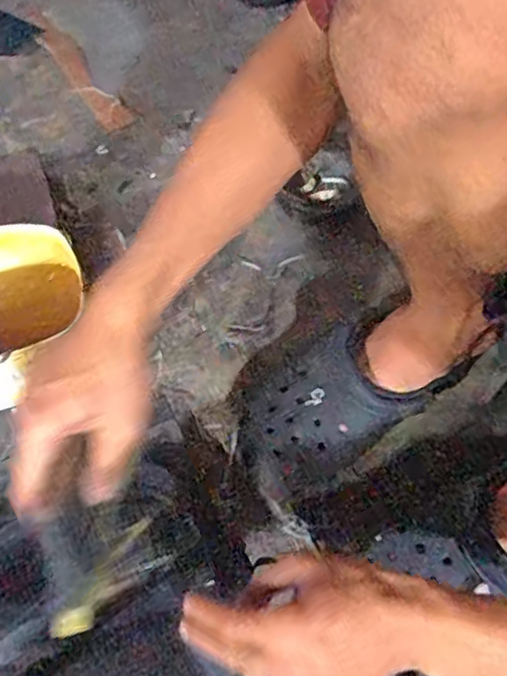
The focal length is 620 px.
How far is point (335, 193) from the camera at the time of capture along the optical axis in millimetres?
681

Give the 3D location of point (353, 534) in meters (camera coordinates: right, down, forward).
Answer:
(0.081, 0.160, 0.535)

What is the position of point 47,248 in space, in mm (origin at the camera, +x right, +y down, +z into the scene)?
(-185, -81, 540)

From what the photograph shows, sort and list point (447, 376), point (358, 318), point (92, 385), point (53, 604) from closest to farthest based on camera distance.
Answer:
point (92, 385), point (53, 604), point (447, 376), point (358, 318)

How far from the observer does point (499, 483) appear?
50.9 centimetres

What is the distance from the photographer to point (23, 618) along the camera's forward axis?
0.480 meters

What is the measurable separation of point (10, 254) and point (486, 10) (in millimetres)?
455

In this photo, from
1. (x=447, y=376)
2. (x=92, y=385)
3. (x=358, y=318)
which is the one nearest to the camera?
(x=92, y=385)

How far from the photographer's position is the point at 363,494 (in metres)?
0.542

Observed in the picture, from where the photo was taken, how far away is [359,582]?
16.16 inches

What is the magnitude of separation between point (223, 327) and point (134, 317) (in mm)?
243

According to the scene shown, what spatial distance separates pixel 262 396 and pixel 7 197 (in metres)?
0.352

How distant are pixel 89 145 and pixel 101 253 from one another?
14.2cm

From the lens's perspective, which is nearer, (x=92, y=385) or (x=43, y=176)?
(x=92, y=385)

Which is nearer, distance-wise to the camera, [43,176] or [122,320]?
[122,320]

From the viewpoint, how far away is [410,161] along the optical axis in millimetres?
253

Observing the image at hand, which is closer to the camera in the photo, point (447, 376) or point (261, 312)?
point (447, 376)

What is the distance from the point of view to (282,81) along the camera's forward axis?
0.398 meters

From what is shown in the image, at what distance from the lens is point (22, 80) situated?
731mm

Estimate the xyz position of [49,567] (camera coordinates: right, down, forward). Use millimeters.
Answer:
(-163, 182, 504)

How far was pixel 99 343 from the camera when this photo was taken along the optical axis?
38.5 centimetres

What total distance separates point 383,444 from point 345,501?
2.31 inches
